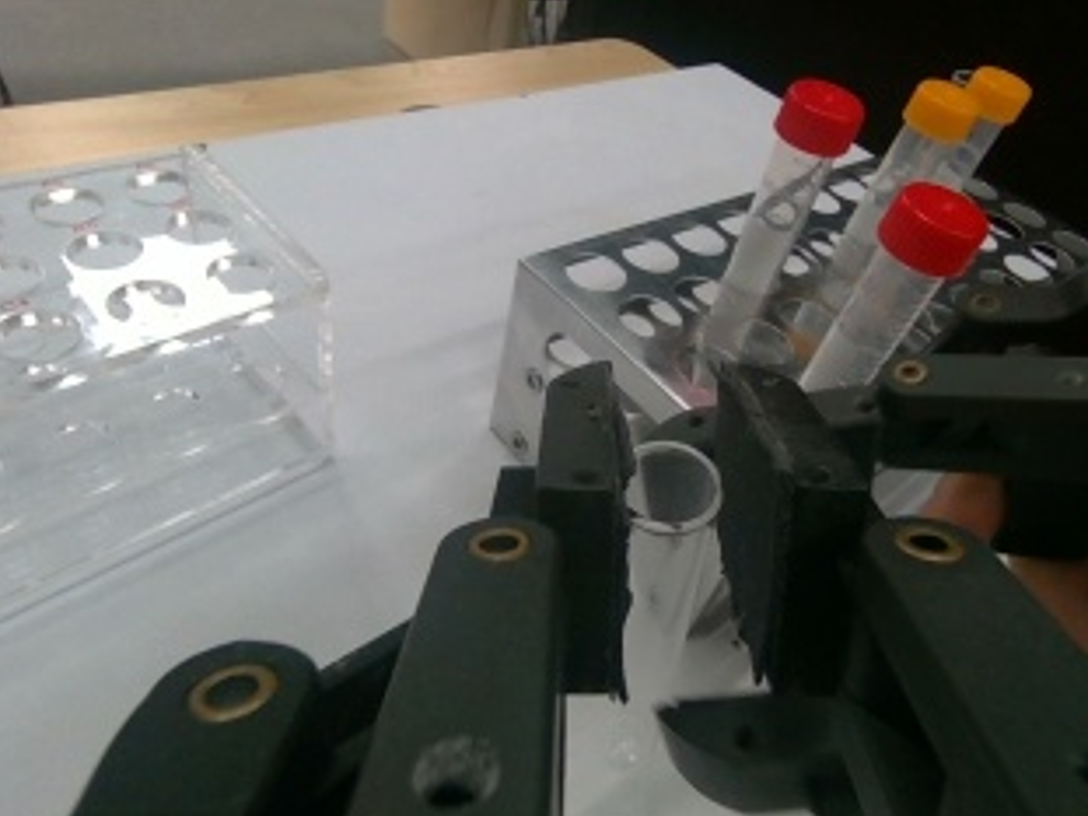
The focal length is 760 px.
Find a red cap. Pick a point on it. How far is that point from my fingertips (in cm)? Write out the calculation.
Where the fingertips would meet: at (651, 467), depth ≈ 11.4 cm
Red cap: at (820, 113), depth ≈ 19.2 cm
Forward = object depth - fingertip depth = 19.2 - 11.4 = 7.8 cm
Right of the fingertips ≈ 4.9 cm
Down from the fingertips ≈ -8.4 cm
Total distance = √(forward² + right² + down²) = √(7.8² + 4.9² + (-8.4)²) = 12.5 cm
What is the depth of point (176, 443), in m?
0.21
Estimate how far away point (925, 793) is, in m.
0.07
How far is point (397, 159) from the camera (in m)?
0.39
